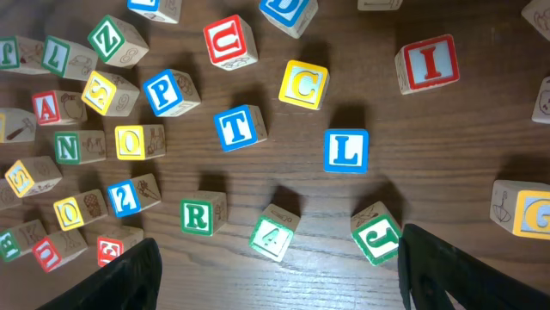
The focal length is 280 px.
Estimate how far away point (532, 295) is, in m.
0.054
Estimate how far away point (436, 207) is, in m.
0.214
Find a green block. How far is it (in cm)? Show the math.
Position in the image: (376, 236)
Edges: (368, 222), (392, 258)
Size in pixels = sqrt((392 - 368)^2 + (258 - 222)^2) = 43 px
Real size: about 3.1 cm
Distance from the camera = focal length * real size / size in pixels = 280 * 3.1 / 43 = 20.2 cm
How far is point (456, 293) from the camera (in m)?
0.067
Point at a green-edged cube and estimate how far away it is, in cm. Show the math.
Position in the image: (203, 209)
Edges: (180, 213), (226, 213)
Size in pixels = 226 - 180 = 46 px
Real size: about 3.9 cm
Distance from the camera = focal length * real size / size in pixels = 280 * 3.9 / 46 = 23.7 cm
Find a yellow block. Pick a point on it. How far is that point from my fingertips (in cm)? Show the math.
Where the fingertips would meet: at (271, 256), depth: about 9.5 cm
Yellow block: at (306, 76), depth: about 19.7 cm
Ahead = object depth - fingertip depth = 19.7 - 9.5 = 10.2 cm
Right of the fingertips: about 2.4 cm
Down from the fingertips: about -8.9 cm
Distance = sqrt(ahead^2 + right^2 + down^2) = sqrt(10.2^2 + 2.4^2 + (-8.9)^2) = 13.7 cm
